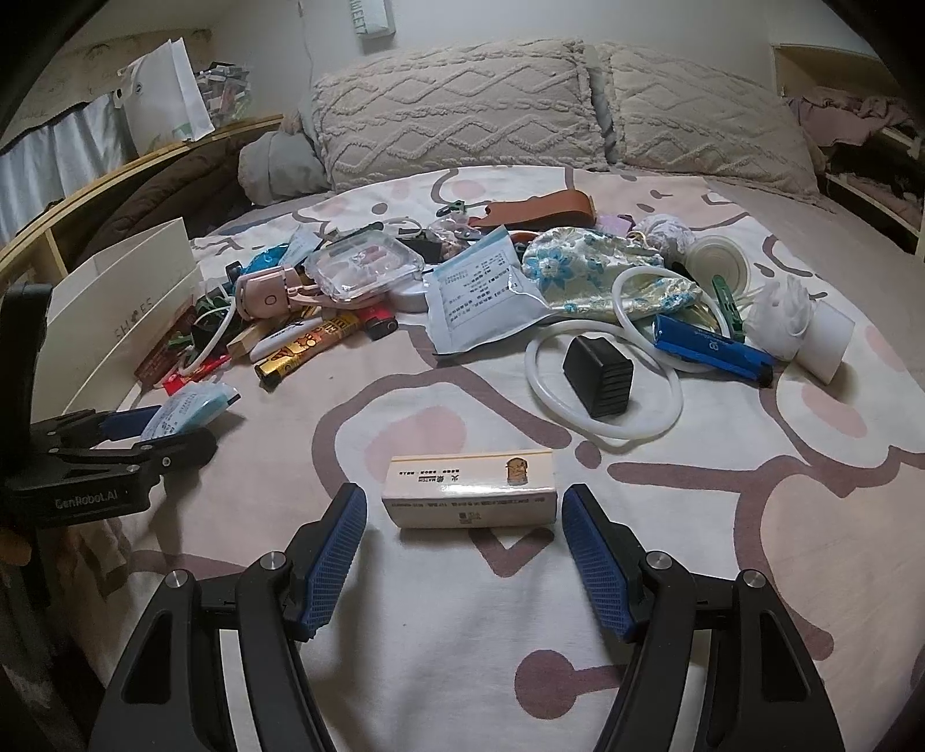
Q: distance the bed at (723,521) and the small rectangular card box at (470,489)
Tell me briefly.
A: Estimated: 0.09m.
Q: How far away from the viewer does the bed sit? Tell me briefly.
A: About 0.10m from the camera.
Q: 0.042m of clearance, enough for the small rectangular card box?
A: Yep
Q: depth from camera for the small rectangular card box
Tell me briefly.
A: The camera is 0.10m from the small rectangular card box.
